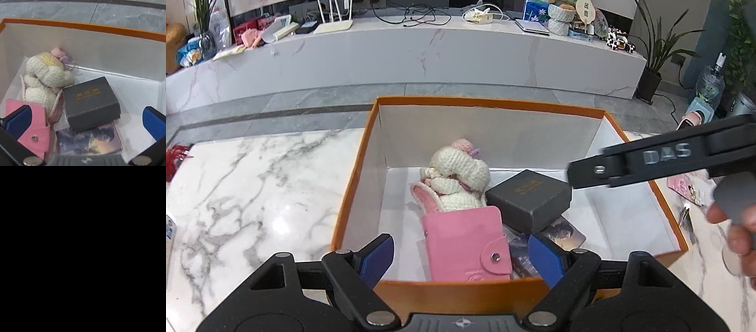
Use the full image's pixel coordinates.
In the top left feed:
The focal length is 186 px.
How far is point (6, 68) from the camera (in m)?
0.329
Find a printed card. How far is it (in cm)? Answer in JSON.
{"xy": [91, 138], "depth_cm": 25.0}
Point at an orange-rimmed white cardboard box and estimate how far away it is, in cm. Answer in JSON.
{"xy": [91, 27], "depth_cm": 26.0}
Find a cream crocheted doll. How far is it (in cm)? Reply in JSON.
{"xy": [48, 74], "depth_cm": 27.7}
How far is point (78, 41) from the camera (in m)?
0.291
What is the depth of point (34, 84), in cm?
28.4
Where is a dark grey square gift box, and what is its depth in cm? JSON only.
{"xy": [91, 102], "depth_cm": 25.2}
